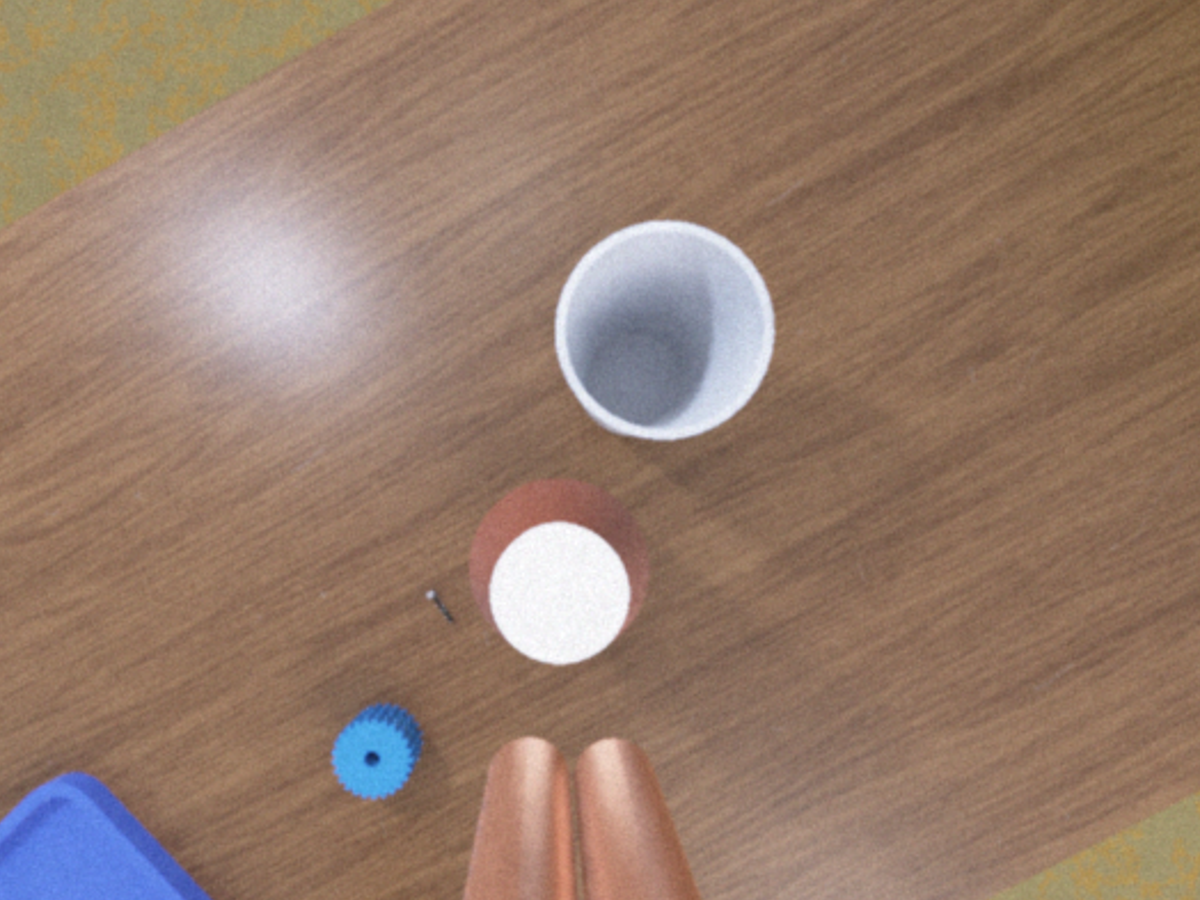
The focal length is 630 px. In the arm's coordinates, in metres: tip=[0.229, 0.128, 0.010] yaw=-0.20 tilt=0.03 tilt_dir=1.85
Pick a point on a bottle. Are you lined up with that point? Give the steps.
Bottle: pixel (559, 569)
Spot straight below the gripper: (565, 654)
Gap right in the image: about -0.002 m
Gap up in the image: about 0.030 m
Image right, in the arm's axes = (cos(yaw), sin(yaw)) = (cos(-0.20), sin(-0.20)) = (0.980, -0.199)
Image up, in the arm's axes = (-sin(yaw), cos(yaw)) = (0.199, 0.980)
Move = gap right * image right + gap up * image up = -0.002 * (0.980, -0.199) + 0.030 * (0.199, 0.980) = (0.004, 0.030) m
New position = tip + move = (0.229, 0.128) + (0.004, 0.030) = (0.233, 0.158) m
Length of the move = sqrt(0.004^2 + 0.030^2) = 0.030 m
Lined up (within 0.02 m)? 0.030 >= 0.02, so no
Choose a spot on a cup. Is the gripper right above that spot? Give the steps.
Cup: pixel (665, 330)
Spot straight below the gripper: (565, 654)
Gap right in the image: about 0.047 m
Gap up in the image: about 0.123 m
Image right, in the arm's axes = (cos(yaw), sin(yaw)) = (cos(-0.20), sin(-0.20)) = (0.980, -0.199)
Image up, in the arm's axes = (-sin(yaw), cos(yaw)) = (0.199, 0.980)
Move = gap right * image right + gap up * image up = 0.047 * (0.980, -0.199) + 0.123 * (0.199, 0.980) = (0.071, 0.111) m
New position = tip + move = (0.229, 0.128) + (0.071, 0.111) = (0.300, 0.239) m
Length of the move = sqrt(0.071^2 + 0.111^2) = 0.132 m
Lined up (within 0.02 m)? 0.132 >= 0.02, so no
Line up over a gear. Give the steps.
Gear: pixel (388, 740)
Spot straight below the gripper: (565, 654)
Gap right in the image: about -0.080 m
Gap up in the image: about -0.066 m
Image right, in the arm's axes = (cos(yaw), sin(yaw)) = (cos(-0.20), sin(-0.20)) = (0.980, -0.199)
Image up, in the arm's axes = (-sin(yaw), cos(yaw)) = (0.199, 0.980)
Move = gap right * image right + gap up * image up = -0.080 * (0.980, -0.199) + (-0.066) * (0.199, 0.980) = (-0.092, -0.049) m
New position = tip + move = (0.229, 0.128) + (-0.092, -0.049) = (0.137, 0.079) m
Length of the move = sqrt((-0.092)^2 + (-0.049)^2) = 0.104 m
Lined up to begin with (within 0.02 m)? 0.104 >= 0.02, so no
